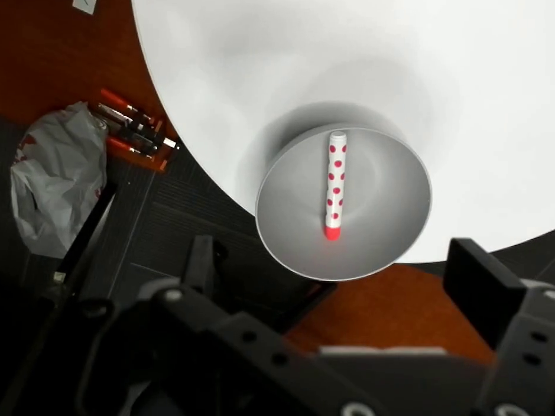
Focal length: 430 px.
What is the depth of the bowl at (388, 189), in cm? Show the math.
True size ≈ 16.7 cm
Edges: (269, 167), (414, 240)
Apparent size = sqrt((414 - 269)^2 + (240 - 167)^2) = 162 px
Distance from the camera = focal length * true size / apparent size = 430 * 16.7 / 162 = 44.3 cm
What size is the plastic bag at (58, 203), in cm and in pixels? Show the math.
True size ≈ 38.3 cm
Edges: (58, 111), (58, 257)
Apparent size = 257 - 111 = 146 px
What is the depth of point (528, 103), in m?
0.442
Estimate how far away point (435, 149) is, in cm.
46.9
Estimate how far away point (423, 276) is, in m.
1.501
